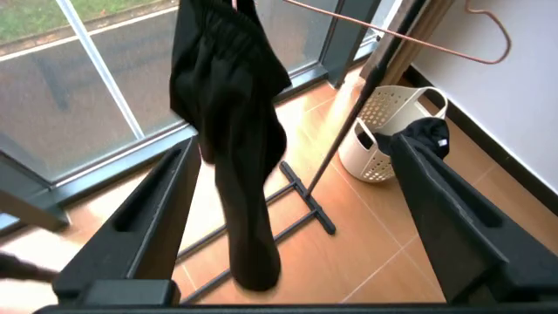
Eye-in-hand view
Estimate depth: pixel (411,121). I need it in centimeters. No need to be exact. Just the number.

135

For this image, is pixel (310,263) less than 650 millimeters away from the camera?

no

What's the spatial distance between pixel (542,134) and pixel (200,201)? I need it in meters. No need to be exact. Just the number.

1.60

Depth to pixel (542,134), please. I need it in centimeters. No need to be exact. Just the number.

130

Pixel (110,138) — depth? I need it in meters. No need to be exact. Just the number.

1.20

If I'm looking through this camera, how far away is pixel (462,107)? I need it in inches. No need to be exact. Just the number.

60

